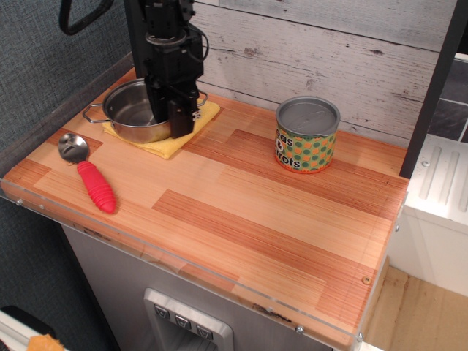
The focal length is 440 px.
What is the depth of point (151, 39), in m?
0.430
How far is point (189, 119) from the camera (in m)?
0.489
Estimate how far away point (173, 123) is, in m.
0.475
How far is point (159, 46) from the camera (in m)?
0.438
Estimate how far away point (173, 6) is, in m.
0.414
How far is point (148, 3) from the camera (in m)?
0.415
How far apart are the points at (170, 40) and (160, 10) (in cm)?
2.8
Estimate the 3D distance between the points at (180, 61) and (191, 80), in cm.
2.1
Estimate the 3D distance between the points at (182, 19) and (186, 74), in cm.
5.7
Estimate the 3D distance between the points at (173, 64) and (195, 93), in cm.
4.0
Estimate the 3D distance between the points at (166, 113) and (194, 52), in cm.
9.1
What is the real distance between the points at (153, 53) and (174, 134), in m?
0.087
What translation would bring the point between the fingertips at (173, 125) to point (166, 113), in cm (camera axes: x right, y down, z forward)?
-1.0, -1.5, 0.9
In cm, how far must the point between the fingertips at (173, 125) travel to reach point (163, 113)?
2.0
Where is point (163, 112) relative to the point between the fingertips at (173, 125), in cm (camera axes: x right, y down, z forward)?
-1.3, -1.5, 0.6
